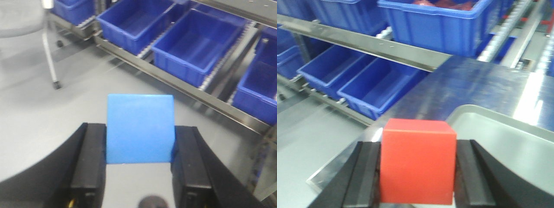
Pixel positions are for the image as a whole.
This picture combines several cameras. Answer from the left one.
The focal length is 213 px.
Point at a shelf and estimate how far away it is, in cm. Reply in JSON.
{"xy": [186, 90], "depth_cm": 125.9}
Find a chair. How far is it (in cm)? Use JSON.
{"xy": [26, 22], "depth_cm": 116.4}
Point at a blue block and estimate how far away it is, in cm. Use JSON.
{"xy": [139, 128], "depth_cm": 12.0}
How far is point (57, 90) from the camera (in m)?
1.428
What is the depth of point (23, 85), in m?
1.428
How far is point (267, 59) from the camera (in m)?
1.306
